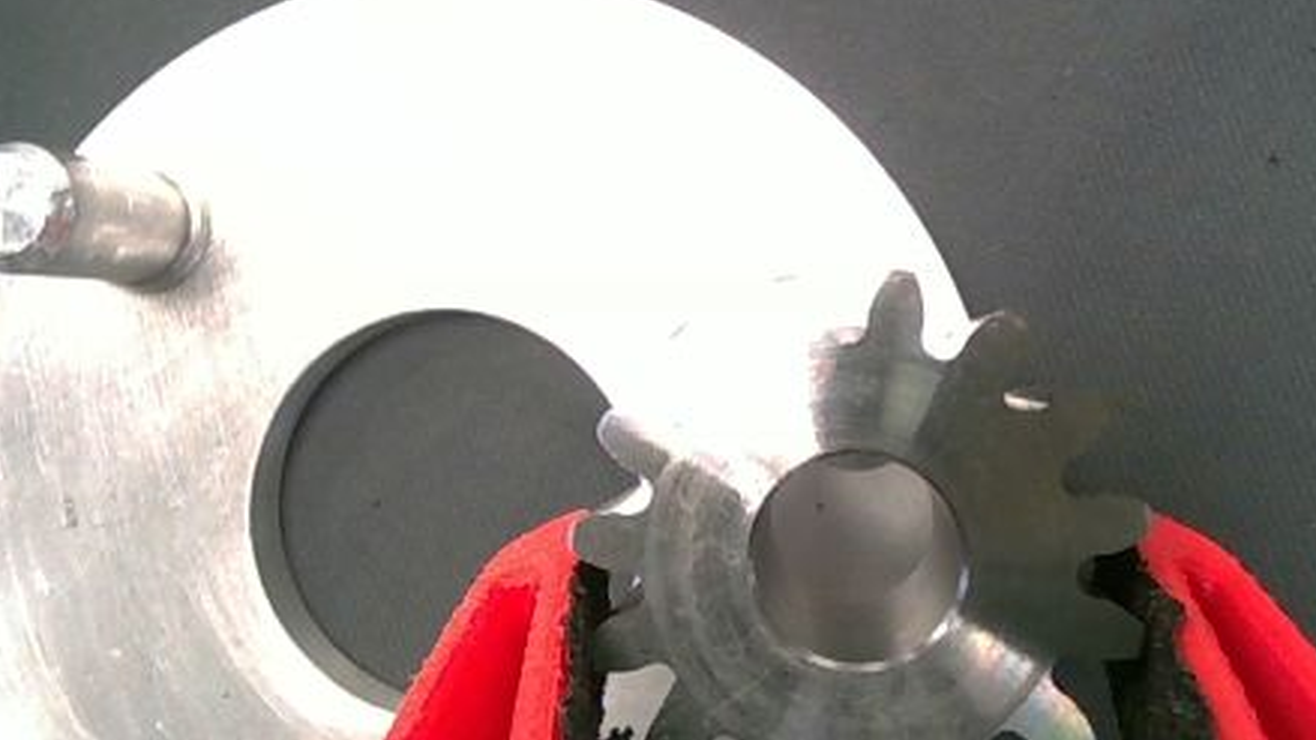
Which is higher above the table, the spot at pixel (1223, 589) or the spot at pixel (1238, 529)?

spot at pixel (1223, 589)

